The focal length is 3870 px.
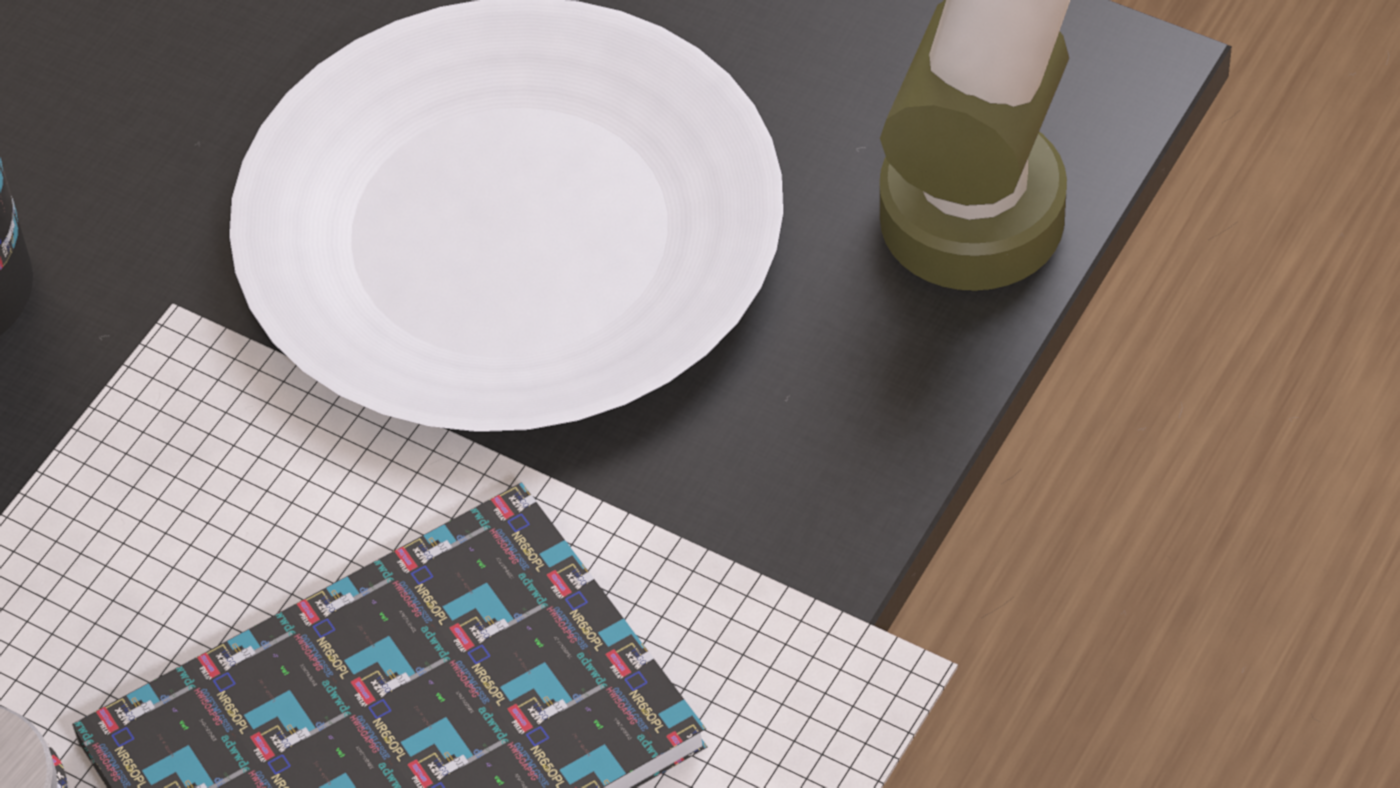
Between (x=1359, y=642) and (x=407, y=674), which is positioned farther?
(x=1359, y=642)

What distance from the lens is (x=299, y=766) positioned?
168.5cm

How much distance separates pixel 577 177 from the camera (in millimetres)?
1892

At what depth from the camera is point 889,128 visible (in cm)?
177.6

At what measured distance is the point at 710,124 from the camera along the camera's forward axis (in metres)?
1.89

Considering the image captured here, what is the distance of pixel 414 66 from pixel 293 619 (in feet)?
1.08

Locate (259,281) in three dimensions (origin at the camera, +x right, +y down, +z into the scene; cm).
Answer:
(-21.0, -5.4, 184.2)

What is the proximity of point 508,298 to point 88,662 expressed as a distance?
10.67 inches

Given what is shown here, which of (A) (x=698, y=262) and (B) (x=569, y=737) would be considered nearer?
(B) (x=569, y=737)

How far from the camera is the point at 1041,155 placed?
184.8 centimetres

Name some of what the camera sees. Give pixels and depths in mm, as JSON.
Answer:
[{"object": "book", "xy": [416, 680], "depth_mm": 1708}]

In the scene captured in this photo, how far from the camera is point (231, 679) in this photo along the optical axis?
5.620 ft

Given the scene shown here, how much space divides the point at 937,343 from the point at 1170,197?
2.825 feet

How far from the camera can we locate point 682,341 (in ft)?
5.95

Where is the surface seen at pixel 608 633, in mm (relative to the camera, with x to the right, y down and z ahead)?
(-41, 106, 1719)

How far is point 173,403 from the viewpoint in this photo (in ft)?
5.98

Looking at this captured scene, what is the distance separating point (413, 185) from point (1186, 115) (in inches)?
15.04

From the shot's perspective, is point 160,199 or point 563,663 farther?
point 160,199
